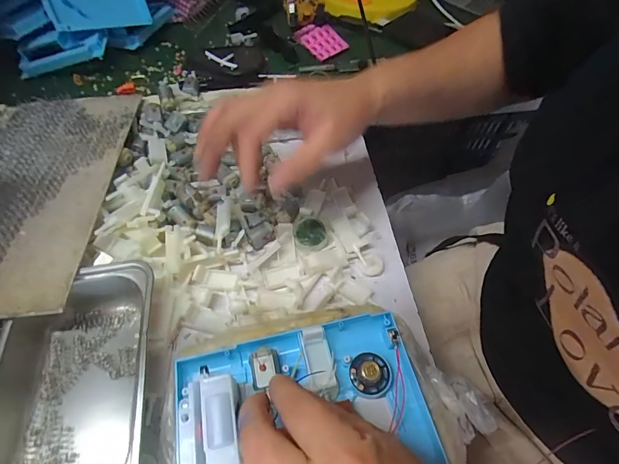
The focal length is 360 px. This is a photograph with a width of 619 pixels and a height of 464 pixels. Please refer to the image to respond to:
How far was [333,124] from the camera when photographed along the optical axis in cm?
27.2

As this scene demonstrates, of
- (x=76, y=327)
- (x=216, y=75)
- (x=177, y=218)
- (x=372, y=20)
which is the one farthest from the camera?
(x=372, y=20)

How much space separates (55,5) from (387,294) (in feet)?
1.798

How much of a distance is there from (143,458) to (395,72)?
358 mm

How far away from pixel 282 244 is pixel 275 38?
1.307 ft

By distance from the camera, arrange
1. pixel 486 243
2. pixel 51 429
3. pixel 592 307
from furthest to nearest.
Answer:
pixel 486 243, pixel 51 429, pixel 592 307

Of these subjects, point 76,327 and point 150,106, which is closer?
point 76,327

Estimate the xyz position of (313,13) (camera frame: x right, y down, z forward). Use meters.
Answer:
(0.007, -0.360, 0.588)

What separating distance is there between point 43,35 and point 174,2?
21.4cm

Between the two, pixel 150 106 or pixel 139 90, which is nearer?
pixel 150 106

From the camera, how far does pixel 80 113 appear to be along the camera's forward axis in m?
0.422

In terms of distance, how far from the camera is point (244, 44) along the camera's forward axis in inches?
22.24

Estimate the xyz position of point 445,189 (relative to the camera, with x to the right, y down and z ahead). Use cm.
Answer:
(30.2, -9.5, 79.4)

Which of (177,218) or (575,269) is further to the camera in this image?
(177,218)

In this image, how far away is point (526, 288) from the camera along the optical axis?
0.395 m

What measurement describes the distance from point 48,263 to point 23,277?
19mm

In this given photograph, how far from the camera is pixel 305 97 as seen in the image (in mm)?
266

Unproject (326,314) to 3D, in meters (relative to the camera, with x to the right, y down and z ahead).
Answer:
(0.013, 0.064, 0.276)

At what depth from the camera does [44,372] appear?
11.16 inches

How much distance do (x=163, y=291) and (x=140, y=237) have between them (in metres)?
0.055

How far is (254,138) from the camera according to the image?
0.278 m

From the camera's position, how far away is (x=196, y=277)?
32.4 cm

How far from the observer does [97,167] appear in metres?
0.367
